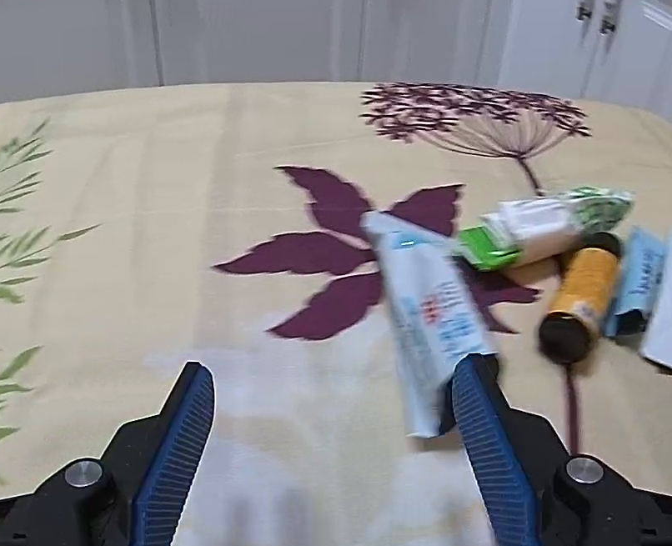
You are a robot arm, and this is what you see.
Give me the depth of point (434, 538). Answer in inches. 5.5 in
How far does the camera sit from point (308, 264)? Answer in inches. 8.6 in
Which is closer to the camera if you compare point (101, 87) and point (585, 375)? point (585, 375)
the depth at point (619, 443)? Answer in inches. 6.3 in
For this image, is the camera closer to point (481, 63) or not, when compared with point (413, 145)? no
